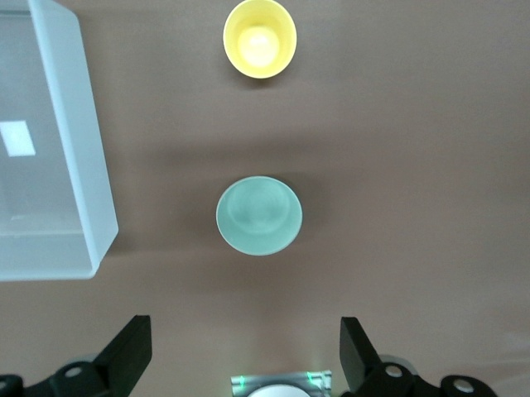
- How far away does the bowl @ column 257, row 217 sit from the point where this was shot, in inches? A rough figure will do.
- ~20 in
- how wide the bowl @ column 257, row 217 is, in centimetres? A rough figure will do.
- ~13 cm
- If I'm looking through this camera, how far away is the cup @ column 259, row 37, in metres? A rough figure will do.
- ~0.41 m
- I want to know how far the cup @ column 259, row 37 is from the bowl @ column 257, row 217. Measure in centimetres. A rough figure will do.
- ~25 cm
